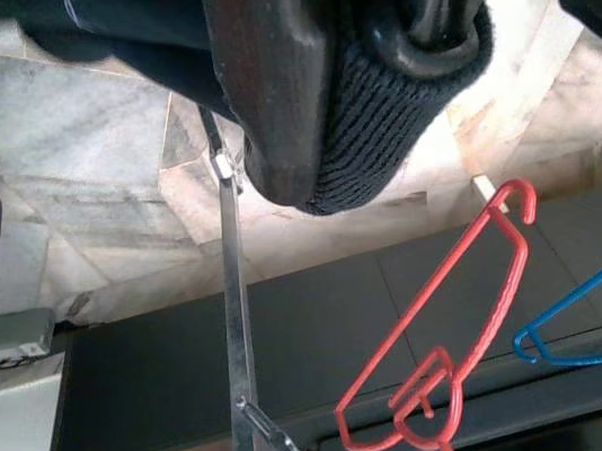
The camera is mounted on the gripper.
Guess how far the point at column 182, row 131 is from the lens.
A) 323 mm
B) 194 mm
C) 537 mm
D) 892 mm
D) 892 mm
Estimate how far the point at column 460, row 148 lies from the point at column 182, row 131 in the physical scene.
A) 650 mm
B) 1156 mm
A) 650 mm
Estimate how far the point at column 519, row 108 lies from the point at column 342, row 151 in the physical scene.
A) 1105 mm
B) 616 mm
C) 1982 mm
A) 1105 mm
